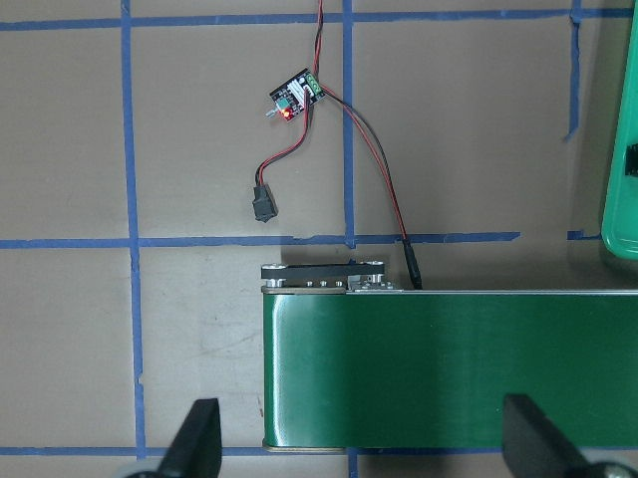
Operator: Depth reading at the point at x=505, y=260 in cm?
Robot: 51.1
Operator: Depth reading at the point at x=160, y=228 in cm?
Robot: 51.8
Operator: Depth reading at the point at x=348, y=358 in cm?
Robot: 44.1
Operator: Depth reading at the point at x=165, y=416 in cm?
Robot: 52.8
